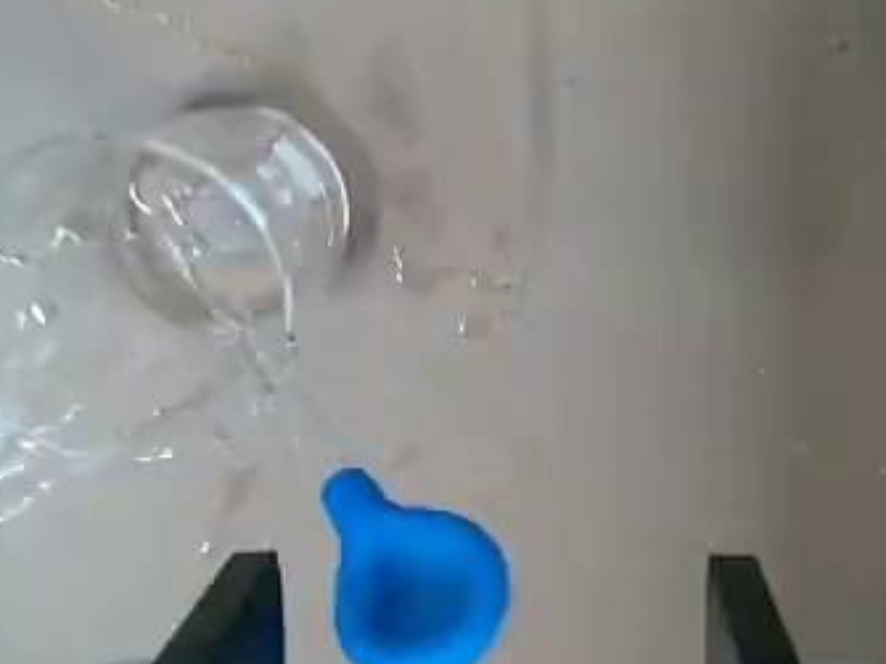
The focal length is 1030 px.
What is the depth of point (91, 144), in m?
0.380
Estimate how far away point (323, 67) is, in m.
0.379
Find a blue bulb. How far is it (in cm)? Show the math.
Location: (421, 575)
Endpoints: (336, 583), (507, 569)
Span in the image = sqrt((507 - 336)^2 + (583 - 569)^2) = 172 px
True span ≈ 3.7 cm
Distance from the camera = focal length * true span / span in the image = 1030 * 3.7 / 172 = 22.2 cm
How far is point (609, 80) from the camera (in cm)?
38.5
